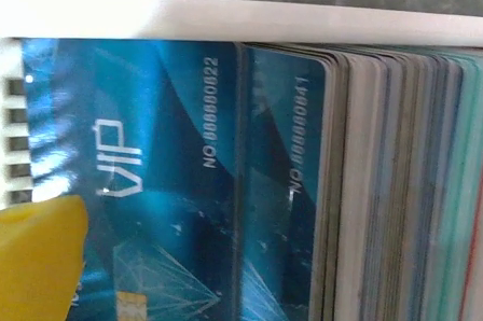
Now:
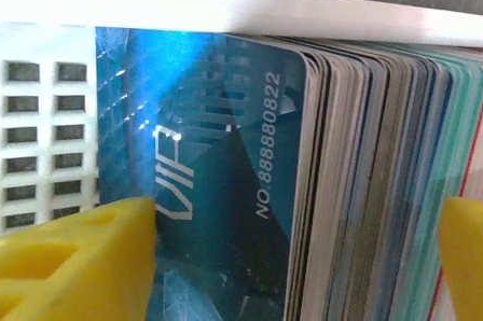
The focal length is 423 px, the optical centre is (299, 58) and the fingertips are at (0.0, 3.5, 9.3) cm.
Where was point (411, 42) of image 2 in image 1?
[426, 44]
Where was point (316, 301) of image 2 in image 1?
[352, 268]
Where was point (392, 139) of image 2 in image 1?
[413, 126]
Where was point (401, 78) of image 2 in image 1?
[416, 71]
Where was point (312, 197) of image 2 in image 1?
[340, 176]
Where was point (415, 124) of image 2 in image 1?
[433, 113]
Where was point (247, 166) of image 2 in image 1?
[282, 150]
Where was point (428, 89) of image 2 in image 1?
[442, 82]
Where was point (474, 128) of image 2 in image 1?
out of view
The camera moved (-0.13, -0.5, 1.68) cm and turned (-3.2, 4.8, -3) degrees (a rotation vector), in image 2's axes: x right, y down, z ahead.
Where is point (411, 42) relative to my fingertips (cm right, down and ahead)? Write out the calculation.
In image 1: (426, 44)
Lens distortion: small
Corrected for the turn = (426, 44) rotated by (3.2, -4.8, 3) degrees = (390, 26)
Disparity in x = 390 − 411 = -21 px
Pixels from centre = 390 − 299 = 91 px
Depth = (focal length × move right − pixels from centre × move ahead) / disparity = (423 × (-0.13) − 91 × 1.68) / (-21) = (-54.99 − 152.88) / (-21) = -207.87 / (-21) = 9.9 cm
Right of the camera = (x − centre x) × depth / focal length = (411 − 299) × 9.9 / 423 = 2.6 cm
Down from the camera = (y − centre y) × depth / focal length = (42 − 58) × 9.9 / 423 = -0.4 cm
From the fingertips = (right, down, depth) − fingertips = (2.6, -0.4, 9.9) − (0.0, 3.5, 9.3) = (2.6, -3.9, 0.6) cm
Is that point where the fingertips would close? no
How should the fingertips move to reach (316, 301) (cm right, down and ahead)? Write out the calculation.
In image 1: (352, 268)
Lens distortion: small
Corrected for the turn = (352, 268) rotated by (3.2, -4.8, 3) degrees = (305, 240)
Disparity in y = 240 − 301 = -61 px
Pixels from centre = 240 − 58 = 182 px
Depth = (focal length × move down − pixels from centre × move ahead) / disparity = (423 × (-0.5) − 182 × 1.68) / (-61) = (-211.5 − 305.76) / (-61) = -517.26 / (-61) = 8.5 cm
Right of the camera = (x − centre x) × depth / focal length = (316 − 299) × 8.5 / 423 = 0.3 cm
Down from the camera = (y − centre y) × depth / focal length = (301 − 58) × 8.5 / 423 = 4.9 cm
From the fingertips = (right, down, depth) − fingertips = (0.3, 4.9, 8.5) − (0.0, 3.5, 9.3) = (0.3, 1.4, -0.8) cm
Is that point where the fingertips would close? yes
